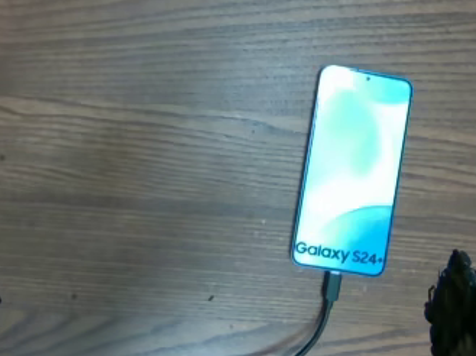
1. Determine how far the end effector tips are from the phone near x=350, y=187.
292 millimetres
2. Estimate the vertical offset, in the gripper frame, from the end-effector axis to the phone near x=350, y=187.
136 millimetres down
